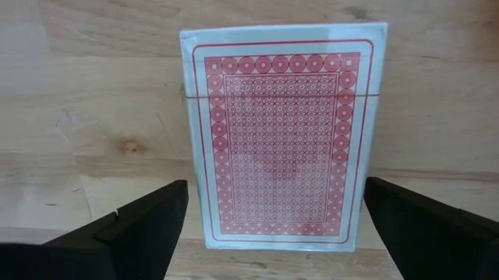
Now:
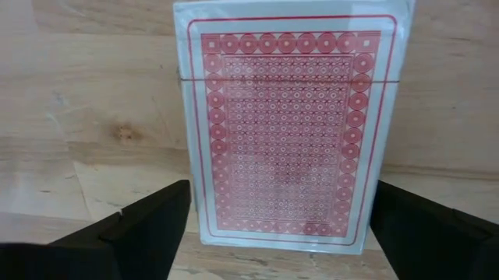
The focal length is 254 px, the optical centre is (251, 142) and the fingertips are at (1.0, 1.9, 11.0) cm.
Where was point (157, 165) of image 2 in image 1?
[161, 176]
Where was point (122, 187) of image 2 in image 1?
[127, 197]
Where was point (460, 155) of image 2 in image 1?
[438, 158]
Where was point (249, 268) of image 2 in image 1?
[250, 272]
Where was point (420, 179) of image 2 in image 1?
[404, 180]
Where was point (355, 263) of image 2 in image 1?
[349, 262]
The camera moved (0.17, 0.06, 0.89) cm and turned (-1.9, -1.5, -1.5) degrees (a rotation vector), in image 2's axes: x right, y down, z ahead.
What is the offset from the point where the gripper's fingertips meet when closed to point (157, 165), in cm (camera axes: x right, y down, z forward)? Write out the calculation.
Same point in image 1: (161, 176)
Lens distortion: small
Corrected for the turn = (161, 176) rotated by (1.9, 1.5, 1.5) degrees = (168, 165)
Shift in x = 168 - 157 = 11 px
Pixels from centre = 168 - 251 = -83 px
Depth = (focal length · move right - pixels from centre · move ahead) / shift = (254 · 0.17 - (-83) · 0.89) / 11 = (43.18 - (-73.87)) / 11 = 117.05 / 11 = 10.6 cm
Right of the camera = (x - centre x) · depth / focal length = (157 - 251) · 10.6 / 254 = -3.9 cm
Down from the camera = (y - centre y) · depth / focal length = (165 - 142) · 10.6 / 254 = 1.0 cm
Offset = (right, down, depth) - fingertips = (-3.9, 1.0, 10.6) - (1.0, 1.9, 11.0) = (-4.9, -0.9, -0.4) cm
Between the fingers? maybe
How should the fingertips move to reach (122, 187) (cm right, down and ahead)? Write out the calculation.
Same point in image 1: (127, 197)
Lens distortion: small
Corrected for the turn = (127, 197) rotated by (1.9, 1.5, 1.5) degrees = (135, 185)
Shift in x = 135 - 122 = 13 px
Pixels from centre = 135 - 251 = -116 px
Depth = (focal length · move right - pixels from centre · move ahead) / shift = (254 · 0.17 - (-116) · 0.89) / 13 = (43.18 - (-103.24)) / 13 = 146.42 / 13 = 11.3 cm
Right of the camera = (x - centre x) · depth / focal length = (122 - 251) · 11.3 / 254 = -5.7 cm
Down from the camera = (y - centre y) · depth / focal length = (187 - 142) · 11.3 / 254 = 2.0 cm
Offset = (right, down, depth) - fingertips = (-5.7, 2.0, 11.3) - (1.0, 1.9, 11.0) = (-6.7, 0.1, 0.3) cm
Between the fingers? no
